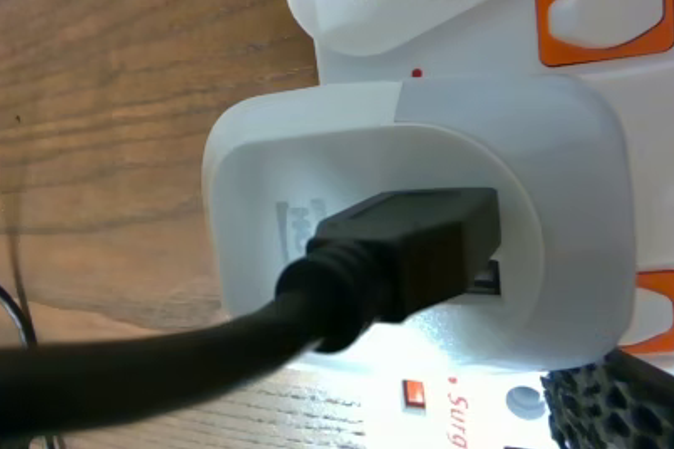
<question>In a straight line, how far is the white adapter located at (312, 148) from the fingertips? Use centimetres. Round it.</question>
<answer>It's 4 centimetres.</answer>
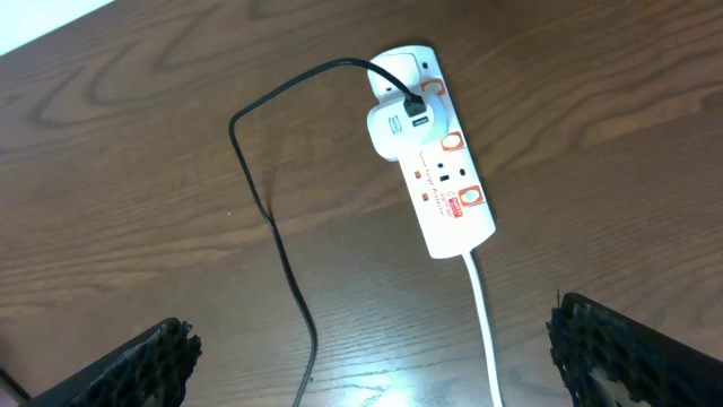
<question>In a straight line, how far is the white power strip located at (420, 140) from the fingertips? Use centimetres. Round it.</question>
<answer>It's 24 centimetres.</answer>
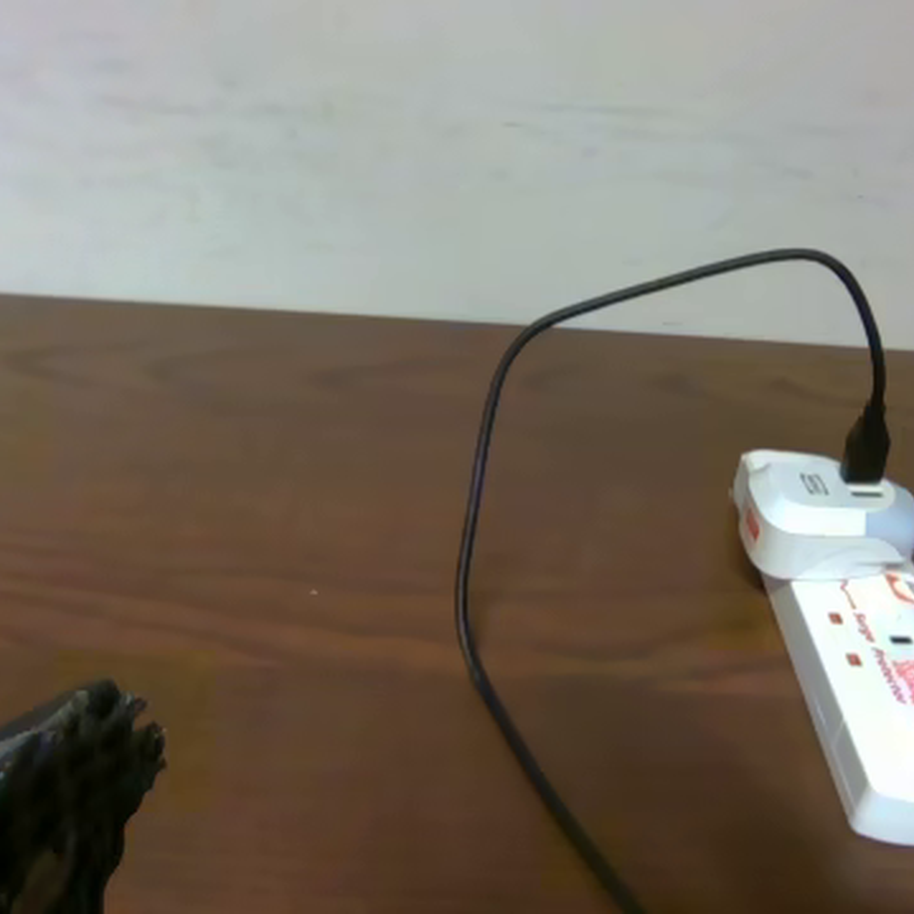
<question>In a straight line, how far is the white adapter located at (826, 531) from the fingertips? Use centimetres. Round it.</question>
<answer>It's 27 centimetres.</answer>
